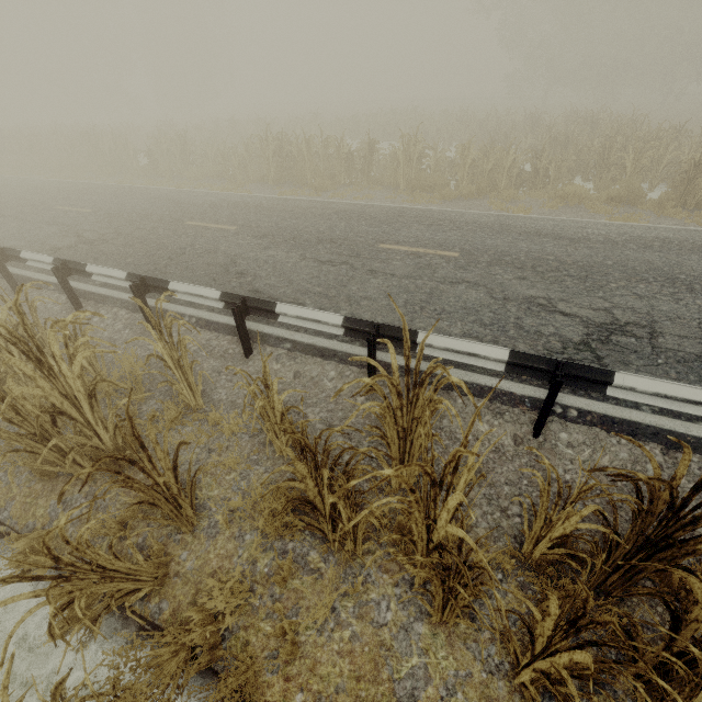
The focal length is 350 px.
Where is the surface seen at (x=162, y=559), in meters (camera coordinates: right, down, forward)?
(-1.65, 1.84, 3.09)

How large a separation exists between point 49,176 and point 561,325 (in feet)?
80.3

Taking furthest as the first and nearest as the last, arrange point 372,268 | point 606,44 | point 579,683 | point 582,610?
point 606,44, point 372,268, point 579,683, point 582,610

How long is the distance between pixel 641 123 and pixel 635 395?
1872cm

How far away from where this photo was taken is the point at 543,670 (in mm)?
1925

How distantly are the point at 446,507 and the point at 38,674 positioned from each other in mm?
3993

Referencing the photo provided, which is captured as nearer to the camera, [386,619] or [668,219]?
[386,619]

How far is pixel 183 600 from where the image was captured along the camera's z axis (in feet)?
9.66

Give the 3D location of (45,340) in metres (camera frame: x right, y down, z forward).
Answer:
(-4.32, -0.15, 4.97)

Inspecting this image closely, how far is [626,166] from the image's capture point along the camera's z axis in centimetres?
1067

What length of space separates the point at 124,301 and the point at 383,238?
563cm

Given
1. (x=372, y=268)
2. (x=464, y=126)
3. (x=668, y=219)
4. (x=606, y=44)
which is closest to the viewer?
(x=372, y=268)

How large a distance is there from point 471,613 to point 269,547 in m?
1.74

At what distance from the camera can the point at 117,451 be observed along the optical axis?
12.4 feet

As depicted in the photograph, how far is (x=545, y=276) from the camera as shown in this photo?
21.2 ft

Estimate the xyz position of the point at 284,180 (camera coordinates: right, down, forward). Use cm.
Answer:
(-286, -736, 1514)

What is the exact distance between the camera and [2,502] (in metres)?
3.78

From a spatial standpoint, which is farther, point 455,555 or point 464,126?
point 464,126

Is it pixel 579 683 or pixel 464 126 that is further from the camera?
pixel 464 126

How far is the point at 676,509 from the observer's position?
83.4 inches

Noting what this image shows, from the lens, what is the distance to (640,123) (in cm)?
1423

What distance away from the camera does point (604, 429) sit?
3967 mm
